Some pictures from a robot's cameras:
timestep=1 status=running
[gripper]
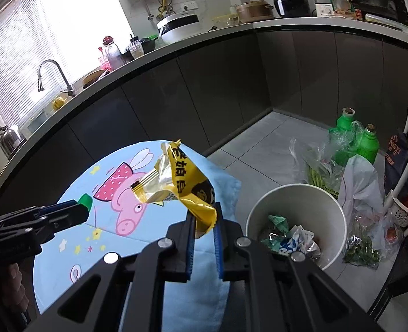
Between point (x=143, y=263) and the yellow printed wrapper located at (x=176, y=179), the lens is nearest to point (x=143, y=263).
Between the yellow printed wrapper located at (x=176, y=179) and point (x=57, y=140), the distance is 93.7 cm.
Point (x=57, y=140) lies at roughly 67.2 cm from the camera.
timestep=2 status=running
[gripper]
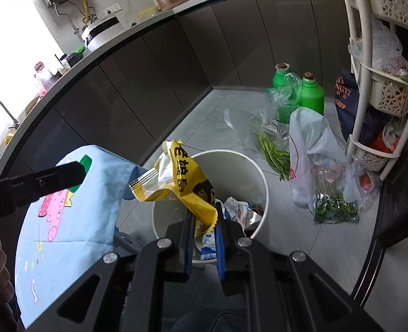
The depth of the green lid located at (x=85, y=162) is 12.6 cm.
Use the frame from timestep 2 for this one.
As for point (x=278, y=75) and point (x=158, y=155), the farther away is point (x=158, y=155).
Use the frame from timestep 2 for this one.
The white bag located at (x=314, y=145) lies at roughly 59.1 cm from the camera.
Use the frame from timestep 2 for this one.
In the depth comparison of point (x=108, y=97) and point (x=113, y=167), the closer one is point (x=113, y=167).
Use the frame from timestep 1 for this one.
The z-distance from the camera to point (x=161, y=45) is 107.9 cm.
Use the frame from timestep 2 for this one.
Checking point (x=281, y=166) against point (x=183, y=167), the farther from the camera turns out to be point (x=281, y=166).
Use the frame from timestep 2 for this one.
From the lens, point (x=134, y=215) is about 93.7 cm away.
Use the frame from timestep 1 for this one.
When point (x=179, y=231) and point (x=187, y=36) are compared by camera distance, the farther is point (x=187, y=36).
